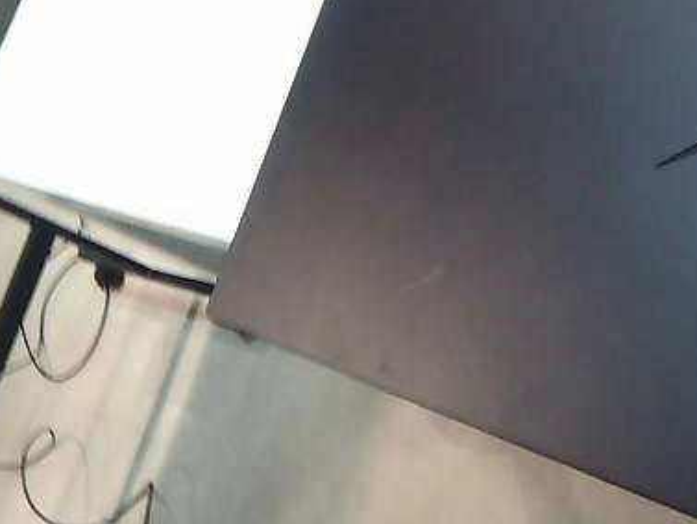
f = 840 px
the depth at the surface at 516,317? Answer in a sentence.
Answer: The photo places the surface at 516,317 at a depth of 217 mm.
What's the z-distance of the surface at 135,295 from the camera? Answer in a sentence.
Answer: From where the picture was taken, the surface at 135,295 is about 1670 mm away.
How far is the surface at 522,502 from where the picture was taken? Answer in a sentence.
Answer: The depth of the surface at 522,502 is 1017 mm.
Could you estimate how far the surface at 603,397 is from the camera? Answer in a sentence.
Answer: In camera coordinates, the surface at 603,397 has a depth of 195 mm.
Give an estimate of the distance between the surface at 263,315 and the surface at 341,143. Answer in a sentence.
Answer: The straight-line distance between the surface at 263,315 and the surface at 341,143 is 62 mm.
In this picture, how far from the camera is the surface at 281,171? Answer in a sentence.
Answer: The camera is separated from the surface at 281,171 by 295 mm.
